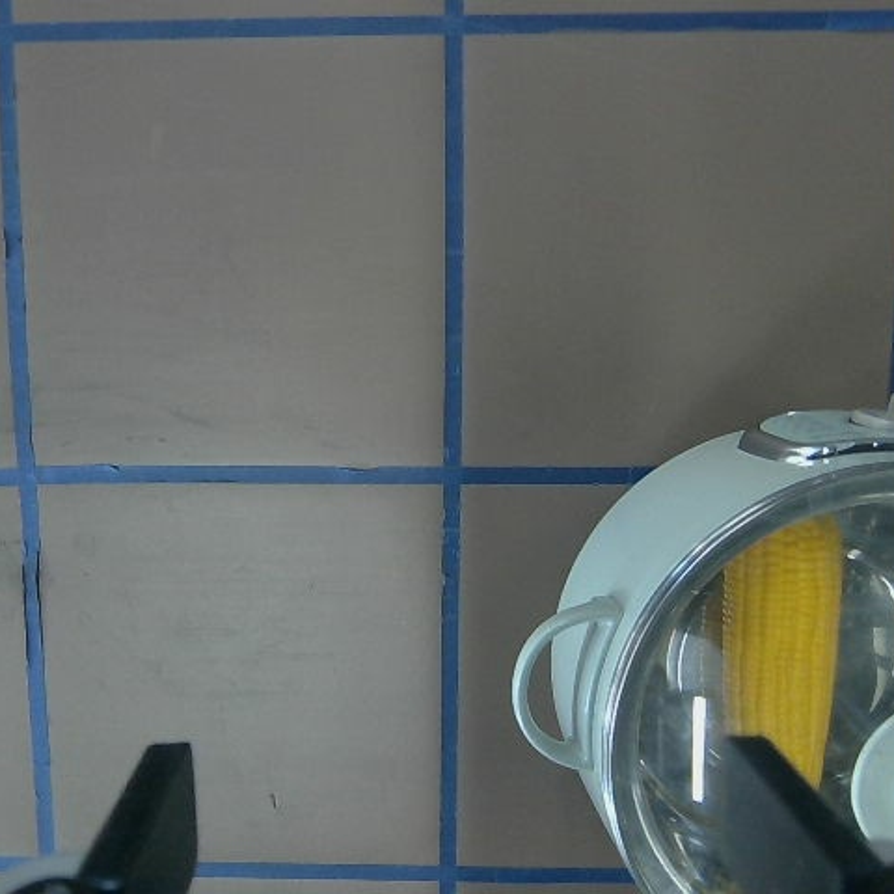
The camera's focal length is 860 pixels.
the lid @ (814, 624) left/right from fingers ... right 18.1 centimeters
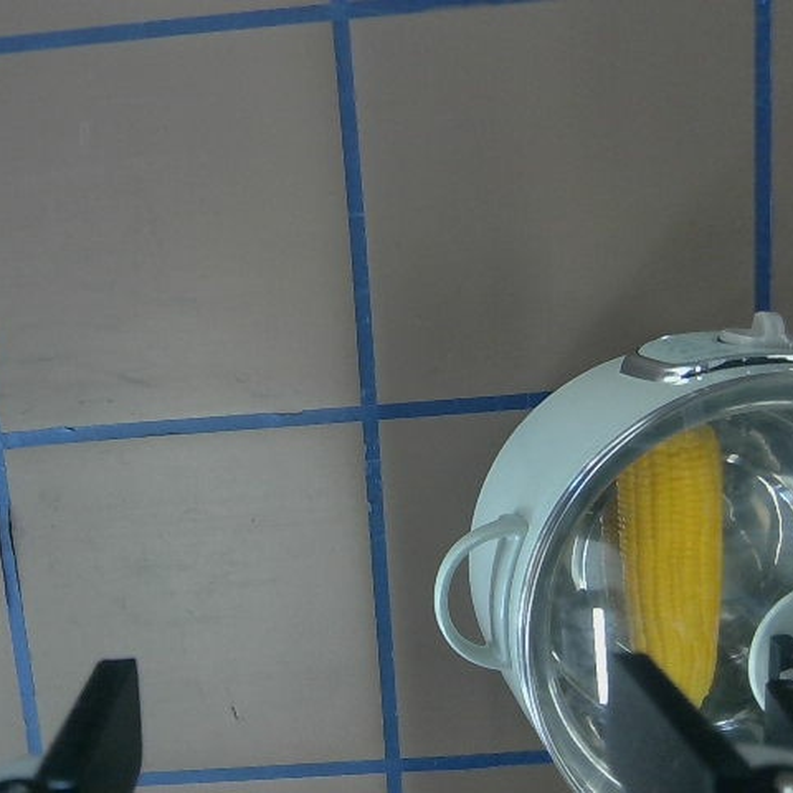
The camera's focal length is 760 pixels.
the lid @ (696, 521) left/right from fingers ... right 18.3 centimeters
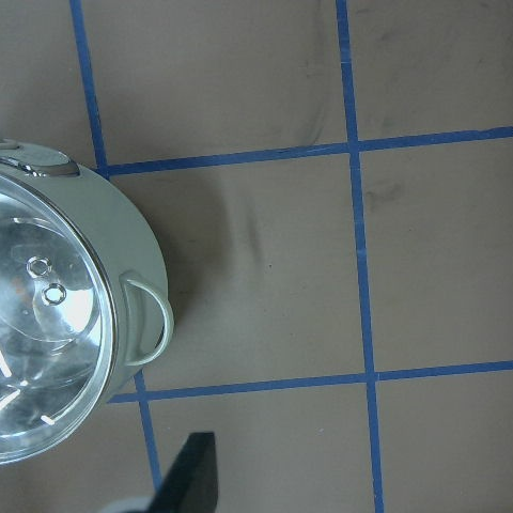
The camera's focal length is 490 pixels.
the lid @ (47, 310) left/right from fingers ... left 26.7 centimeters
